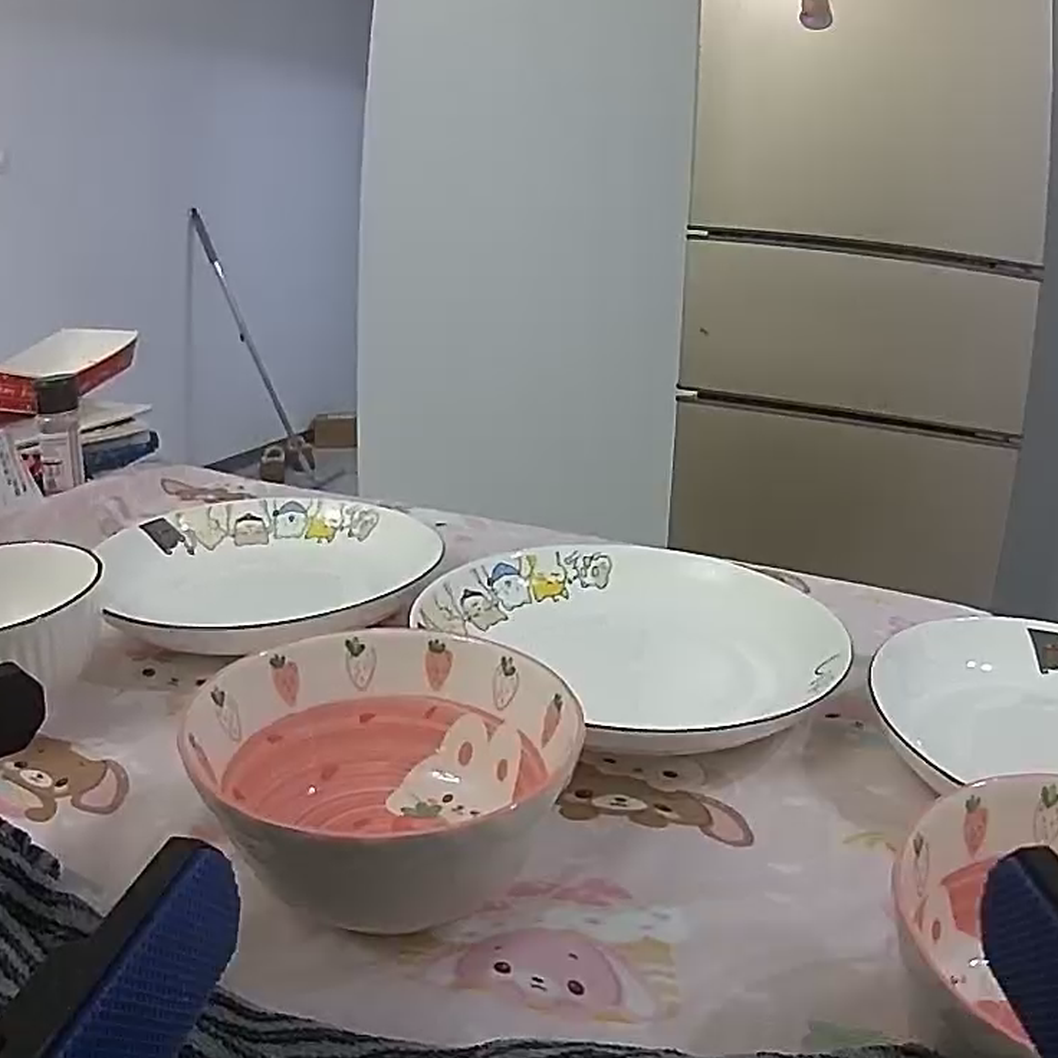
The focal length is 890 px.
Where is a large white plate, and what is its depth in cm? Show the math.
Location: (682, 653)
Edges: (415, 622), (846, 673)
Apparent span = sqrt((846 - 415)**2 + (673 - 622)**2) = 434 px
True span ~ 19.6 cm
Depth = focal length * true span / apparent span = 890 * 19.6 / 434 = 40.2 cm
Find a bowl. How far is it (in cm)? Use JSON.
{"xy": [387, 776], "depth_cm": 30.3}
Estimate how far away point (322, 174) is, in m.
3.406
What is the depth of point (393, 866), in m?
0.205
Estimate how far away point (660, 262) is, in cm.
175.2
